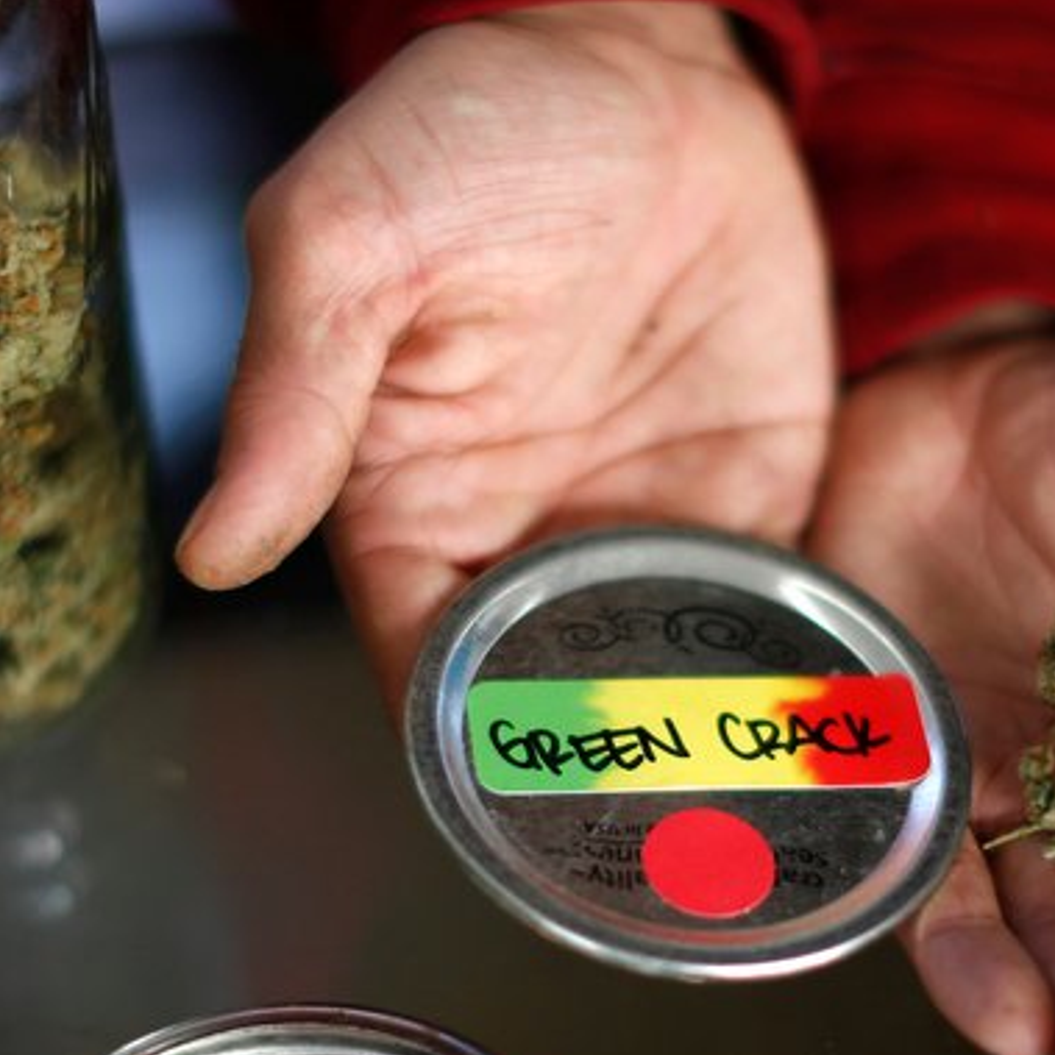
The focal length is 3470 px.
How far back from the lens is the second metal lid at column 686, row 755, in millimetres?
539 mm
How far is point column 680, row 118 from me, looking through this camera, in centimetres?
60.8 cm
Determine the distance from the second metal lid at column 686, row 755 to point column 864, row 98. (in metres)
0.166 m
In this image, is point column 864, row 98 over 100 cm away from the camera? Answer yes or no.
No
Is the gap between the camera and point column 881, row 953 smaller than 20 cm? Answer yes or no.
No
